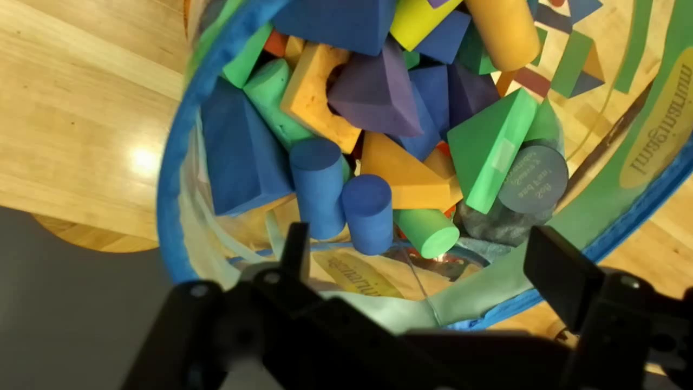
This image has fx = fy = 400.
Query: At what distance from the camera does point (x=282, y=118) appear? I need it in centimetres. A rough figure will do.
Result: 29
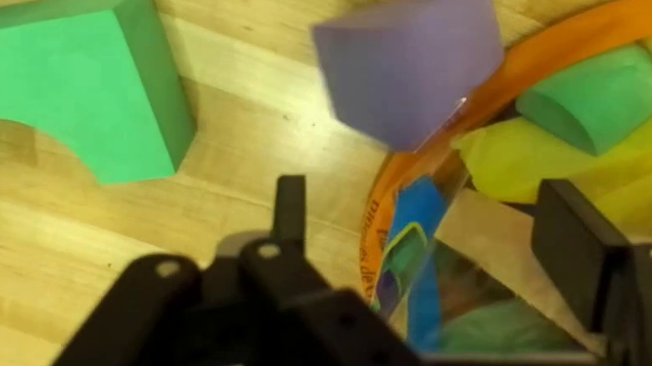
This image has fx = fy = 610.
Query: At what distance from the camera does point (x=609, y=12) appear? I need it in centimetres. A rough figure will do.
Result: 23
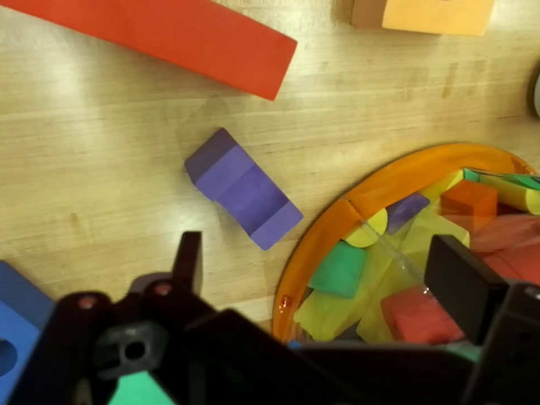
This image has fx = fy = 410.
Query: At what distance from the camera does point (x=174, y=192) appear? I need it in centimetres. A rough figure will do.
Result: 29
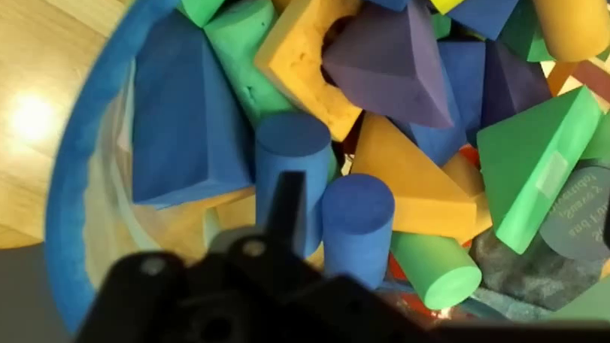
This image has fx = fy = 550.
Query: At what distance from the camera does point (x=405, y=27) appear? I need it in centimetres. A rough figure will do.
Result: 25
